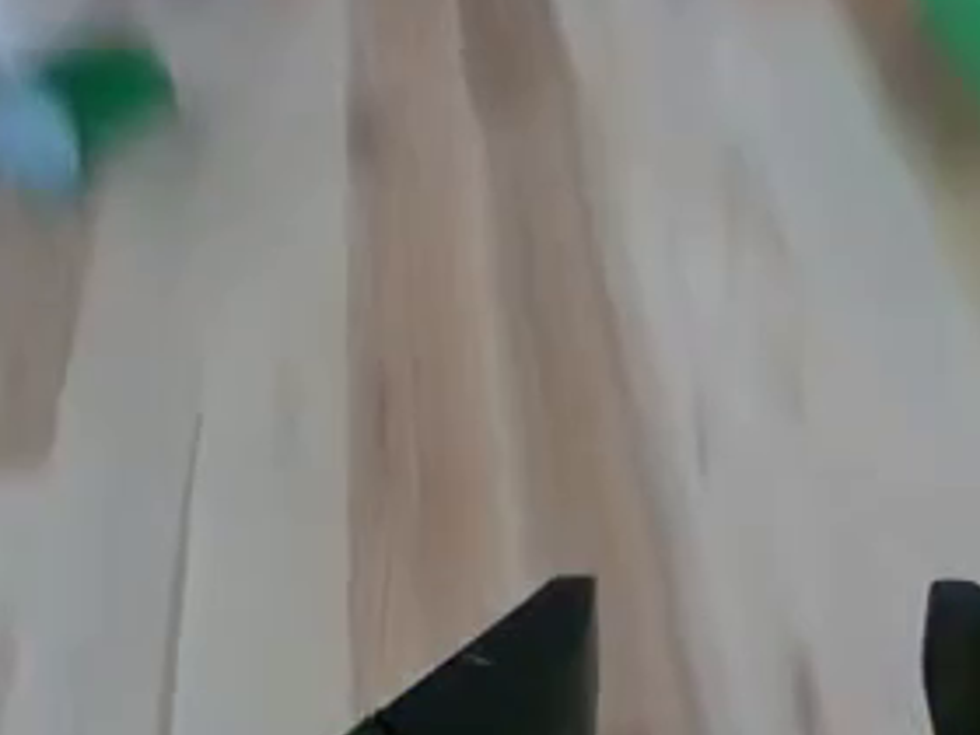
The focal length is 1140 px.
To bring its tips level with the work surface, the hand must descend 0.140m.
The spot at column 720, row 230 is 0.000m above the work surface.
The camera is 0.240m above the work surface.
